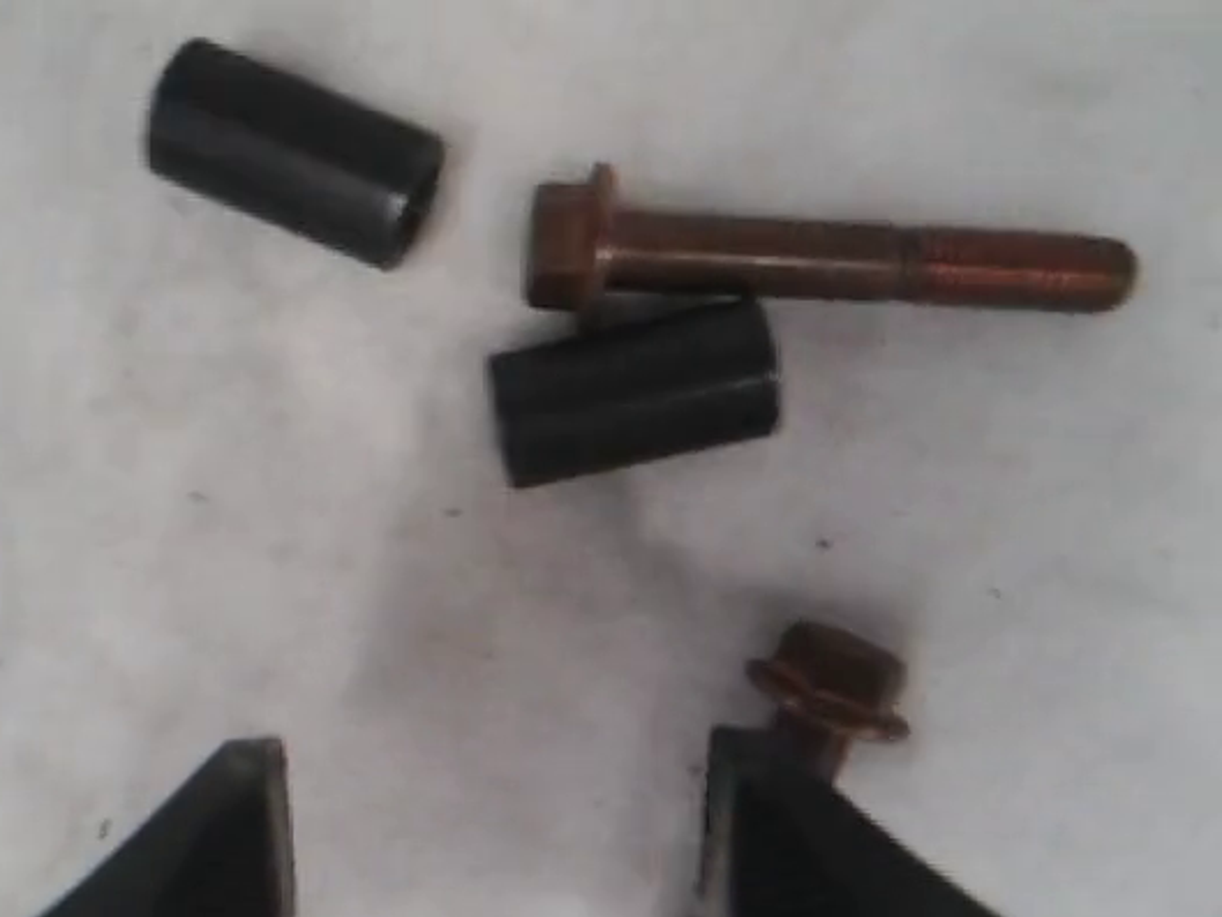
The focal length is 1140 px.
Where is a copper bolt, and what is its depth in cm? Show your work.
Location: (828, 255)
Edge pixels: (530, 238), (1119, 241)
Apparent span = sqrt((1119 - 530)^2 + (241 - 238)^2) = 589 px
Physical span ≈ 7.2 cm
Distance = focal length * physical span / apparent span = 1140 * 7.2 / 589 = 13.9 cm
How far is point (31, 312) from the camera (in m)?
0.149
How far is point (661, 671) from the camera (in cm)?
14.9
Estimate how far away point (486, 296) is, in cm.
14.8
